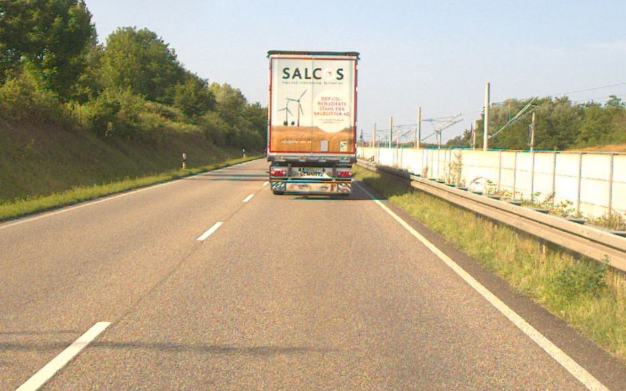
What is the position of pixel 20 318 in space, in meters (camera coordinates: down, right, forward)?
(1.01, -2.52, 9.39)

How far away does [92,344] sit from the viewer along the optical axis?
8221mm

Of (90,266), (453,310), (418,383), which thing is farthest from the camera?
(90,266)

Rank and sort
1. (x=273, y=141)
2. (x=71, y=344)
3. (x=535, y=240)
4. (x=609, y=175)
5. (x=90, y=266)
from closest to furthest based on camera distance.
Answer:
(x=71, y=344), (x=90, y=266), (x=535, y=240), (x=273, y=141), (x=609, y=175)

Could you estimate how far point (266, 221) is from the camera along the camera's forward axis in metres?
21.2

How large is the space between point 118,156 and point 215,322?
147 feet

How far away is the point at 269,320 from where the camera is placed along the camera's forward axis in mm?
9429

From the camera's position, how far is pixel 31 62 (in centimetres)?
5007

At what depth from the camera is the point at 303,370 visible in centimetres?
734

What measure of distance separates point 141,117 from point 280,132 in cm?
3700

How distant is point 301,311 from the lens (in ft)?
32.3

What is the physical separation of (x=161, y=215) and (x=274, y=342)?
14517 millimetres

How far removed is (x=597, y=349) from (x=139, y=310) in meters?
4.13

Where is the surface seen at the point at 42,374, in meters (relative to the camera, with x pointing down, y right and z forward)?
(1.11, -1.77, 7.14)

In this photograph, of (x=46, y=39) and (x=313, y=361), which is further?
(x=46, y=39)

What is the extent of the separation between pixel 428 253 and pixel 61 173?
25.7 metres

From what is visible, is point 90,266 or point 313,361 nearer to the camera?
point 313,361

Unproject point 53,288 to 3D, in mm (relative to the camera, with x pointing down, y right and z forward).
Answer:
(922, -2718, 11383)

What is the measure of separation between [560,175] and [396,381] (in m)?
45.2

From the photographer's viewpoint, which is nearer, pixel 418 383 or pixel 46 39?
pixel 418 383

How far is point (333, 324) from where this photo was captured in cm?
918

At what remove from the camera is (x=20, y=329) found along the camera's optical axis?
8.86m

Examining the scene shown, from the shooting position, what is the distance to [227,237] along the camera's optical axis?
1763cm
